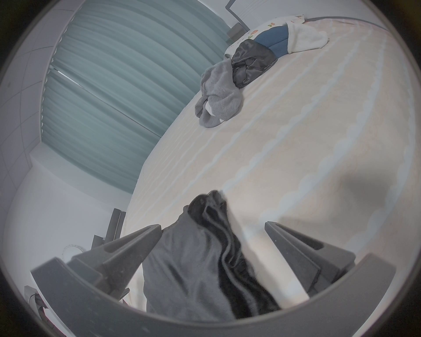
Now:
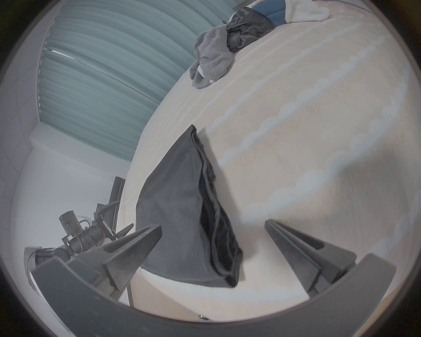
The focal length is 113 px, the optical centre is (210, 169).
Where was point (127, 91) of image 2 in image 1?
[129, 124]
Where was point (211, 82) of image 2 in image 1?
[221, 121]
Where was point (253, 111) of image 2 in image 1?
[287, 165]
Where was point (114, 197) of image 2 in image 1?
[112, 231]
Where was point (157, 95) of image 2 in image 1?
[159, 129]
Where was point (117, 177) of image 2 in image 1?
[116, 209]
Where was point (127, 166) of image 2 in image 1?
[127, 198]
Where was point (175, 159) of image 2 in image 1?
[196, 218]
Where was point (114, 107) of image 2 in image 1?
[115, 139]
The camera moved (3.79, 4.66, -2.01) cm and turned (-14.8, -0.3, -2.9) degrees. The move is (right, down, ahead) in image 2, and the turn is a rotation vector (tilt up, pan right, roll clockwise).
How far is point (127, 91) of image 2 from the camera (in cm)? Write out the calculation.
Same point in image 1: (129, 124)
Lens distortion: too large to triangulate
Estimated depth ≈ 114.8 cm
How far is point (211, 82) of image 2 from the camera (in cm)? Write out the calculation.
Same point in image 1: (221, 121)
Lens distortion: too large to triangulate
Estimated depth ≈ 27.0 cm
